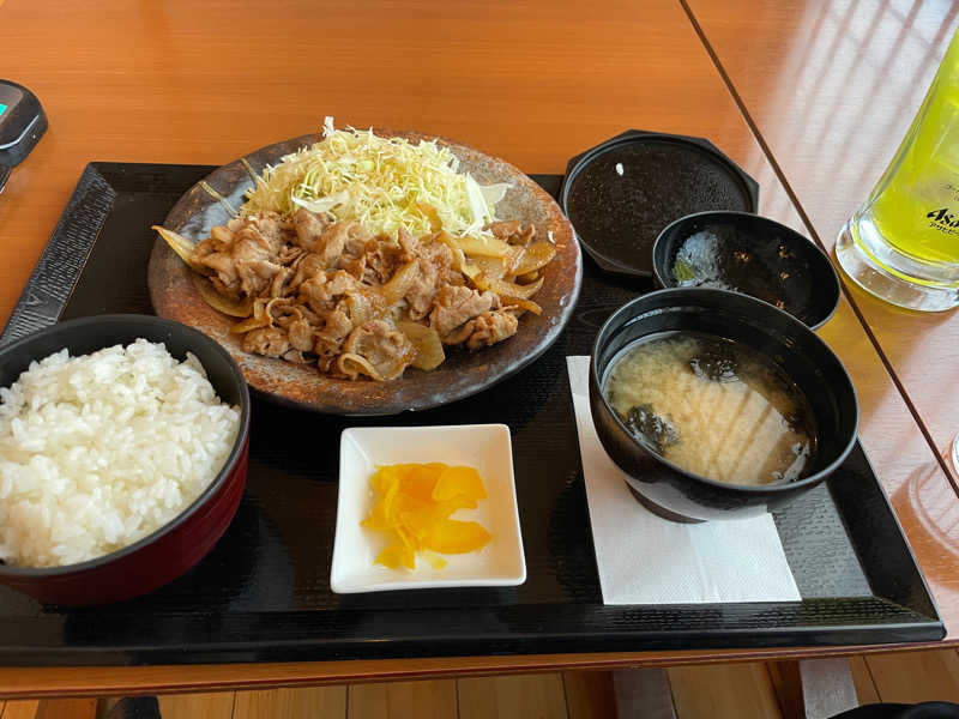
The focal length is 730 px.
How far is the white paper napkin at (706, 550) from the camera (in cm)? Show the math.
Edges: (569, 357), (800, 599)
Actual size ≈ 16.0 cm
Size in pixels = √((800 - 569)² + (599 - 357)²) = 335 px
Distance = focal length · actual size / size in pixels = 730 · 16.0 / 335 = 34.9 cm
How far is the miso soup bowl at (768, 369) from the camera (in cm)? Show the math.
Edges: (589, 405), (857, 405)
Actual size ≈ 12.4 cm
Size in pixels = 857 - 589 = 268 px
Distance = focal length · actual size / size in pixels = 730 · 12.4 / 268 = 33.8 cm
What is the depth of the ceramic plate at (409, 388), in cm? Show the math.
Edges: (149, 266), (581, 287)
Actual size ≈ 24.2 cm
Size in pixels = √((581 - 149)² + (287 - 266)²) = 433 px
Distance = focal length · actual size / size in pixels = 730 · 24.2 / 433 = 40.8 cm
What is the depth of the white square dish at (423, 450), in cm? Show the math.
Edges: (336, 509), (518, 509)
Actual size ≈ 8.7 cm
Size in pixels = 518 - 336 = 182 px
Distance = focal length · actual size / size in pixels = 730 · 8.7 / 182 = 34.9 cm
